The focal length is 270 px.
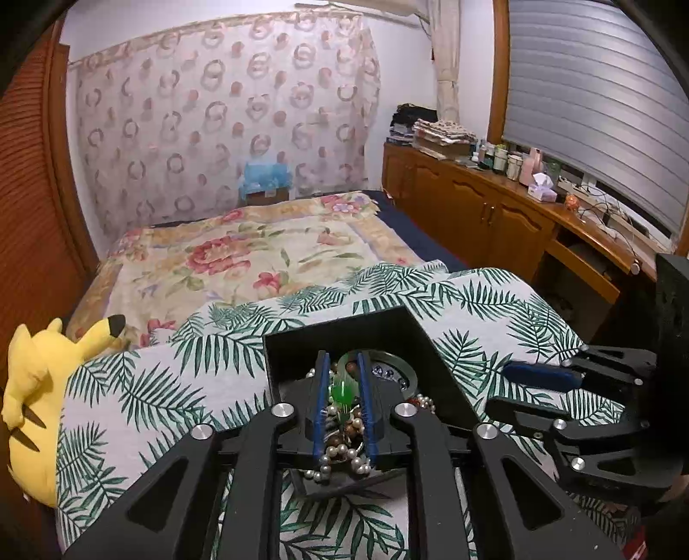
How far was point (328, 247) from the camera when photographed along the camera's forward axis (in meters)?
0.979

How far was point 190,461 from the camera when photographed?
0.171ft

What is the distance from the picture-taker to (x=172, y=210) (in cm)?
159.9

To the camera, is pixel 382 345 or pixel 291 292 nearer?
pixel 382 345

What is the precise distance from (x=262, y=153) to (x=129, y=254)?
1211 mm

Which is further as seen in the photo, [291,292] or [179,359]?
[291,292]

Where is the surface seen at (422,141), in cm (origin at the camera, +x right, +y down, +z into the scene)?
(53.9, -104.2, 155.7)

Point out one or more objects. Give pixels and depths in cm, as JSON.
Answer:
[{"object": "small green bead", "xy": [342, 392], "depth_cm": 19.8}, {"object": "black jewelry box", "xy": [341, 331], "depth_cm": 22.2}]

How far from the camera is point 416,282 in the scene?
54.7 centimetres

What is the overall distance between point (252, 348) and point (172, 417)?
0.367ft

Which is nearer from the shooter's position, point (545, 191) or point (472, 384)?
point (472, 384)

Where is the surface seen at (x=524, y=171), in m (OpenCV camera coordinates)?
(1.029, -0.695, 1.132)

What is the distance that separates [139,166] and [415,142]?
6.541 ft

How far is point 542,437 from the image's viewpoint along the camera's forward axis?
3.80 inches

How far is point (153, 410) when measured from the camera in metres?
0.188

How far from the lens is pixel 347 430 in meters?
0.176

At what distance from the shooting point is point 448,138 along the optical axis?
1329 mm

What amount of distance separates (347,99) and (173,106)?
1.257m
